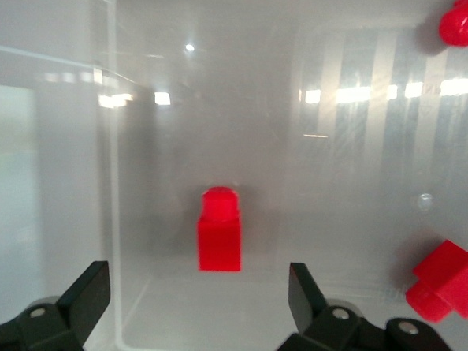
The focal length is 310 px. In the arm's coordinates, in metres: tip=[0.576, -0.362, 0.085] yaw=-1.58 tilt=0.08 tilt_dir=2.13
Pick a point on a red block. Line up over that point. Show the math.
Red block: pixel (218, 226)
Going straight down, the gripper lands at: (208, 244)
Offset right in the image ≈ 0.007 m
Offset up in the image ≈ 0.013 m
Image right, in the arm's axes = (cos(yaw), sin(yaw)) = (cos(-1.58), sin(-1.58)) = (-0.009, -1.000)
Image up, in the arm's axes = (-sin(yaw), cos(yaw)) = (1.000, -0.009)
Move = offset right * image right + offset up * image up = 0.007 * (-0.009, -1.000) + 0.013 * (1.000, -0.009) = (0.013, -0.007) m
New position = tip + move = (0.576, -0.362) + (0.013, -0.007) = (0.589, -0.369) m
Distance to move = sqrt(0.013^2 + (-0.007)^2) = 0.015 m
Lined up already (within 0.02 m)? 0.015 < 0.02, so yes
